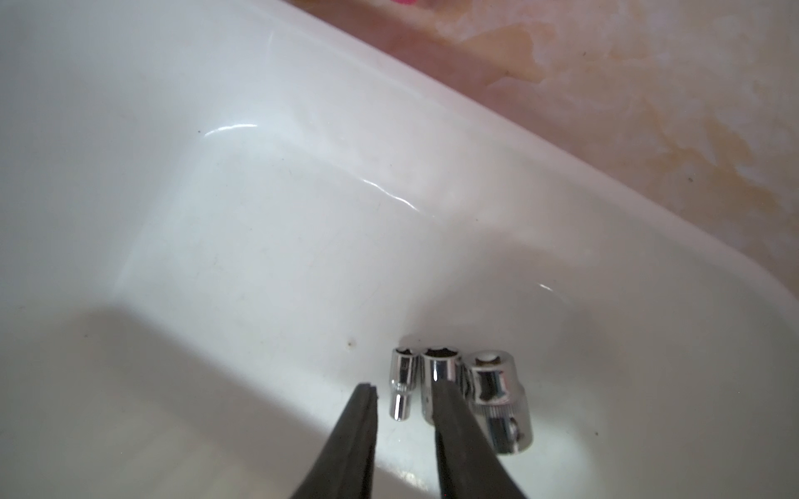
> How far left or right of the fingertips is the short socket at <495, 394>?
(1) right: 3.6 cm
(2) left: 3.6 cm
1
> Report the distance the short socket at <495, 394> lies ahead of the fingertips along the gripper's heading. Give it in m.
0.010 m
